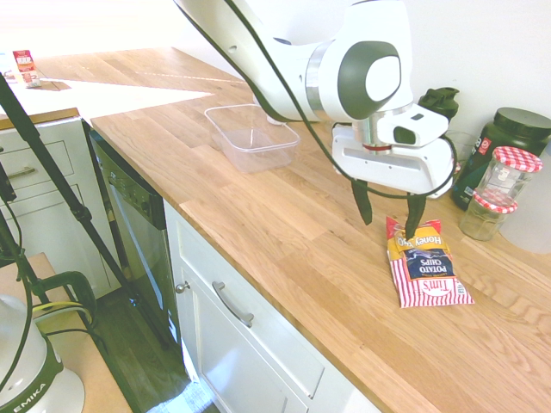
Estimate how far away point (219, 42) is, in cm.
37.0
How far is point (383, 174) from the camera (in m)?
0.51
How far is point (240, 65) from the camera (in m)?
0.40
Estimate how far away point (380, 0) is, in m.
0.39
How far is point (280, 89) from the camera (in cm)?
41.6
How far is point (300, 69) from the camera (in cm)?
38.8
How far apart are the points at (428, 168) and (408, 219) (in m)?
0.11
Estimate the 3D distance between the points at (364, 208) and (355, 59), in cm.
29.5
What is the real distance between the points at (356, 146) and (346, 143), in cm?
2.1
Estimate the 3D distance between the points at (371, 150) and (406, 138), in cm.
6.4
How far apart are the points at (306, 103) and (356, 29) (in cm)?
9.5
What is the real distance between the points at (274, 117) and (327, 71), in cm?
12.6
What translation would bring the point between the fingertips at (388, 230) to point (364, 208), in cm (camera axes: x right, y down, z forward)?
-3.9, -3.7, 0.9
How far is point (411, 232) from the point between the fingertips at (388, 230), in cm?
5.6
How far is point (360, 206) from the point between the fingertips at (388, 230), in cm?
6.2
